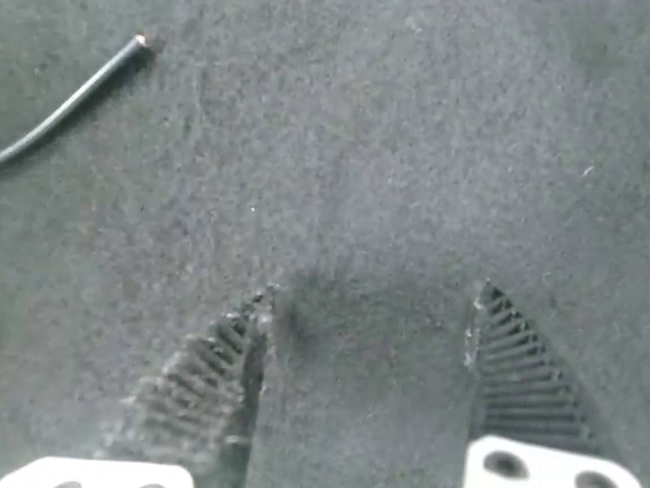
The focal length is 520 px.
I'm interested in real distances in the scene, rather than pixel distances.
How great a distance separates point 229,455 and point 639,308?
111 mm

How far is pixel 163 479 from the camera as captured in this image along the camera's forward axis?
72 millimetres

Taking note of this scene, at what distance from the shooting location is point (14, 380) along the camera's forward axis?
0.13 meters

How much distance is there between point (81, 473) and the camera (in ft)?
0.24

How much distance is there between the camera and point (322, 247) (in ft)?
0.43

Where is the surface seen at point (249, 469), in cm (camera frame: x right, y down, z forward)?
(-2.0, 6.0, 14.0)

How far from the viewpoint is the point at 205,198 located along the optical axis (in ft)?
0.41

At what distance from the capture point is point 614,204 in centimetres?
13.1

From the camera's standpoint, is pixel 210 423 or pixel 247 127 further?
pixel 247 127

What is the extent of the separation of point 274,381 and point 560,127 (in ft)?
0.32

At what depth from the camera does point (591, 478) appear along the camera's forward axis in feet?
0.23

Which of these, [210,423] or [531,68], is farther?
[531,68]

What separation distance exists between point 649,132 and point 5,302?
16.5cm

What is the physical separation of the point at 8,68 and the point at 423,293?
11.3cm

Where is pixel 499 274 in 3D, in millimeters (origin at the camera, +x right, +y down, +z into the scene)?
(45, 8, 133)

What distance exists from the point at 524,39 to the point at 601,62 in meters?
0.02

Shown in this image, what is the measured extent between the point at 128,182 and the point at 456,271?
0.275 feet

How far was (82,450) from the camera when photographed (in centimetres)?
13.7

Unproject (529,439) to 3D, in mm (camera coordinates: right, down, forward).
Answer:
(32, 31, 83)

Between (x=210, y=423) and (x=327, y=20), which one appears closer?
(x=210, y=423)

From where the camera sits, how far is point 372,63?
123 millimetres
